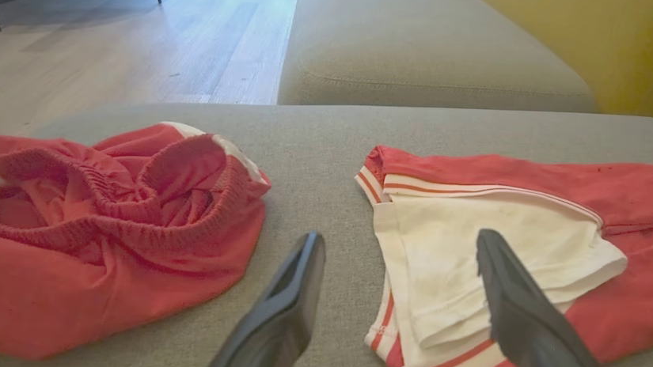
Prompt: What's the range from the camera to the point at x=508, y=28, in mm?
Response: 866 mm

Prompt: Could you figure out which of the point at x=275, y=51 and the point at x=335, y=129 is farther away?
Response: the point at x=275, y=51

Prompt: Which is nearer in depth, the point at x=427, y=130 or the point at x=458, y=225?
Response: the point at x=458, y=225

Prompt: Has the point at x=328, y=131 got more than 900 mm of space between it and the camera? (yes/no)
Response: no

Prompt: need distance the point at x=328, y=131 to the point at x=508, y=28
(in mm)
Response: 707 mm

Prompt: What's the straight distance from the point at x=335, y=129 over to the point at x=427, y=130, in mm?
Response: 94 mm

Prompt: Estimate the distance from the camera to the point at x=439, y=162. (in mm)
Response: 296 mm

